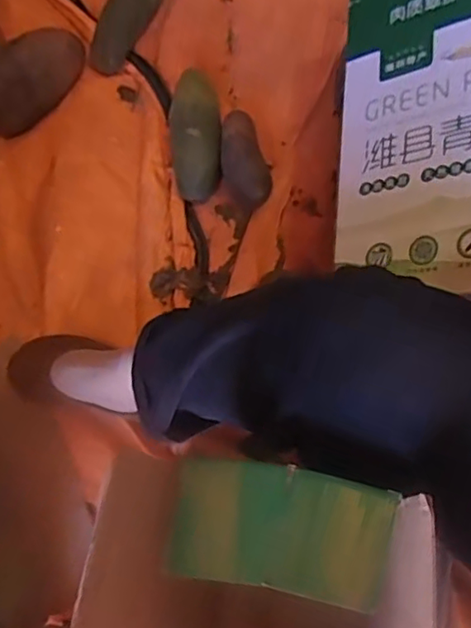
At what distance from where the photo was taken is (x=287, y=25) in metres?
0.90

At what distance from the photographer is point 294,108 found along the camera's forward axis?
862 millimetres

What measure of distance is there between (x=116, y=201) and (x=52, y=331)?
0.633ft

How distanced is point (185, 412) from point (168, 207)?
1.102 ft

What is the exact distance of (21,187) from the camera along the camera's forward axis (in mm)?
880

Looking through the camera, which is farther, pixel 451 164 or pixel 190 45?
pixel 190 45

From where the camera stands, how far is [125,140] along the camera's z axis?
87.6 cm

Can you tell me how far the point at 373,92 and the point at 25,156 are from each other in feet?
1.61

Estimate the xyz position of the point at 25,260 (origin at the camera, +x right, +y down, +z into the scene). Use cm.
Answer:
(-27.8, -6.2, 85.4)

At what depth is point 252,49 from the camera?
0.90m

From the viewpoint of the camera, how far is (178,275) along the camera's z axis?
770 mm

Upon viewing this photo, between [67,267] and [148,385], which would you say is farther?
[67,267]

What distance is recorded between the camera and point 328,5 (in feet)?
2.94

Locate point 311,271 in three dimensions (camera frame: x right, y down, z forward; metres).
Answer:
(0.095, -0.048, 0.745)

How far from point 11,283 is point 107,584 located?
637mm

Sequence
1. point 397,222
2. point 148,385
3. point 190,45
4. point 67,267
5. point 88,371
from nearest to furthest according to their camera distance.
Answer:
point 148,385
point 397,222
point 88,371
point 67,267
point 190,45

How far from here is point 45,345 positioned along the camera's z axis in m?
0.76

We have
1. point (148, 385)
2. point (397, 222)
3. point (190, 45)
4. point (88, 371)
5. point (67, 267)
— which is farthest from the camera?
point (190, 45)

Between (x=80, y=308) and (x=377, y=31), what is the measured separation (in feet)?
1.53

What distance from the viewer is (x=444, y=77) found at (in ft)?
1.97

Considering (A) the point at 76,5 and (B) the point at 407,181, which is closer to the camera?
(B) the point at 407,181

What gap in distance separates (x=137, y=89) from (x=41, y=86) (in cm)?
12.1

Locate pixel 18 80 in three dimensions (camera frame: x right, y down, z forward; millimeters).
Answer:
(-269, -283, 854)
